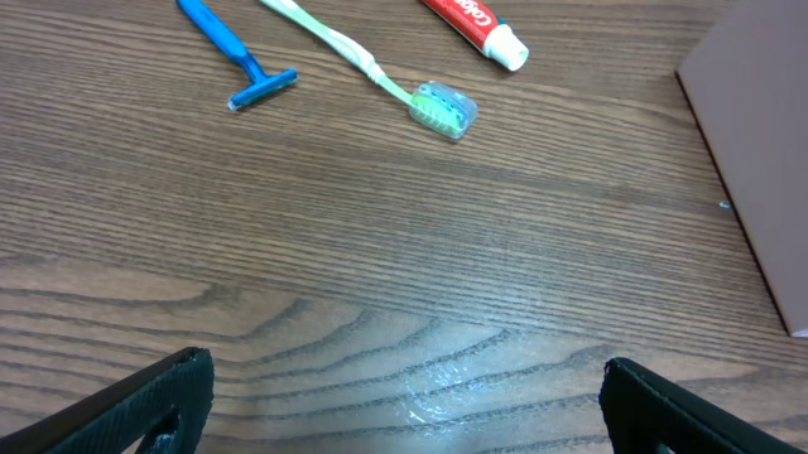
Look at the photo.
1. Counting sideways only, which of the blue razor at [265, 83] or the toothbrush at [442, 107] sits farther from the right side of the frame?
the blue razor
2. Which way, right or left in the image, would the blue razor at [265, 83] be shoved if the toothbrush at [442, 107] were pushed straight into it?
left
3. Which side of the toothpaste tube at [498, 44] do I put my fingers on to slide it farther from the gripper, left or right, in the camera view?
left
